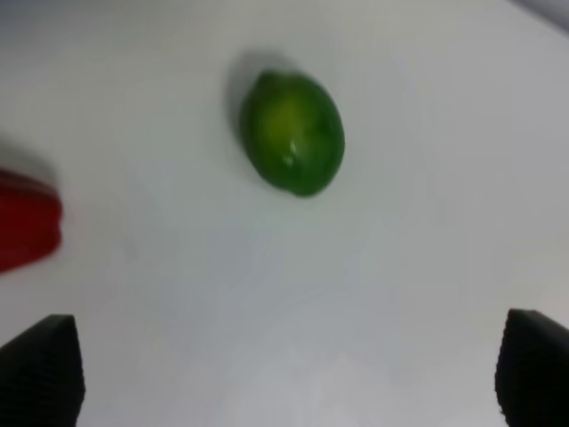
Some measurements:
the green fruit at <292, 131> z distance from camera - 32.2 cm.
